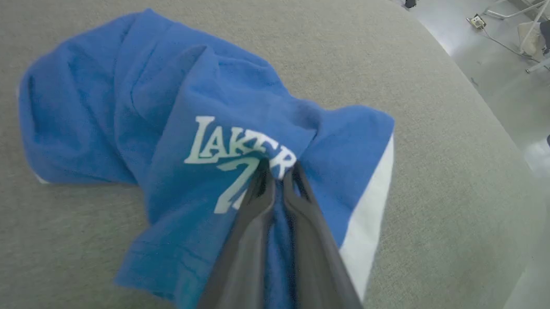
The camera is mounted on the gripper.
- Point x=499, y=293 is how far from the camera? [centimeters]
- Around 26.0 centimeters.
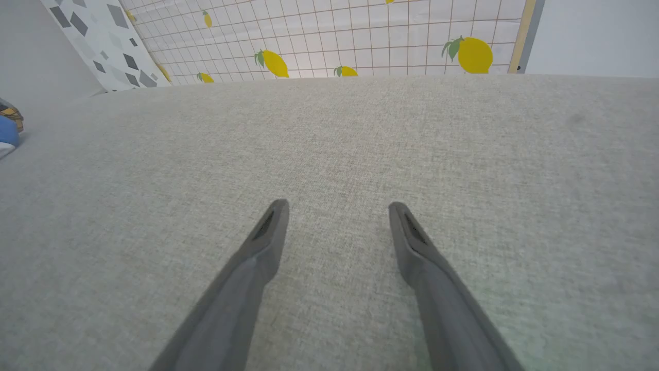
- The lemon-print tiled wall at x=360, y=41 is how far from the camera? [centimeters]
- Around 69.0 centimeters.
